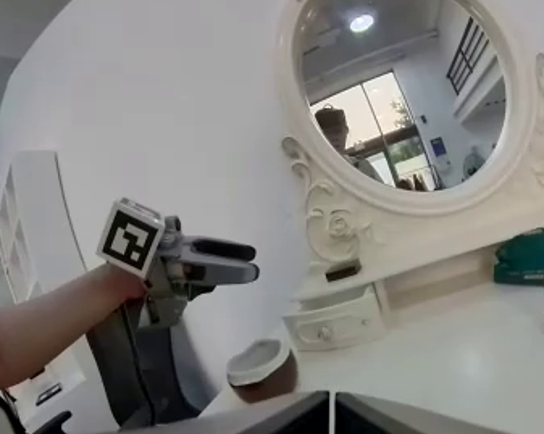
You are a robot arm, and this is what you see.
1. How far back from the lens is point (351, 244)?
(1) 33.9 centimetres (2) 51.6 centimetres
(2) 51.6 centimetres
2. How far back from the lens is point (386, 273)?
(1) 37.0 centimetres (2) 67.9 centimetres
(1) 37.0 centimetres
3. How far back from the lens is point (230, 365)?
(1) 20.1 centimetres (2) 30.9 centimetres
(2) 30.9 centimetres
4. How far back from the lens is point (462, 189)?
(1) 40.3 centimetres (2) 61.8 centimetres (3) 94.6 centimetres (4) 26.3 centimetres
(1) 40.3 centimetres
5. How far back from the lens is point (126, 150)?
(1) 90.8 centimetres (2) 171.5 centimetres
(1) 90.8 centimetres
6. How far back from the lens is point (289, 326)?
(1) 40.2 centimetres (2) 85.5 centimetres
(1) 40.2 centimetres
